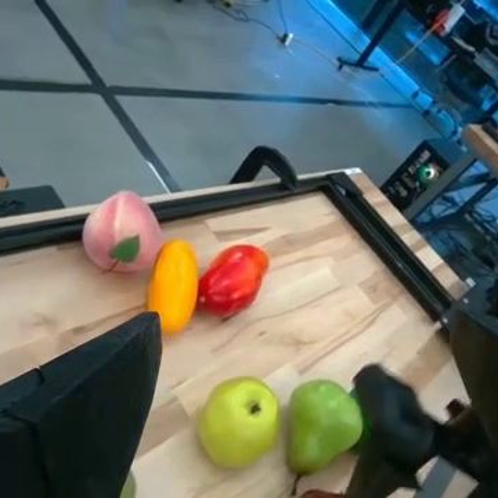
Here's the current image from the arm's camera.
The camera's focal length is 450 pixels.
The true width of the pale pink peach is 75 mm.
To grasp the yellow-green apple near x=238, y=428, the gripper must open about 69 mm.
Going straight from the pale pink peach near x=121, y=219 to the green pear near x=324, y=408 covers 270 mm.
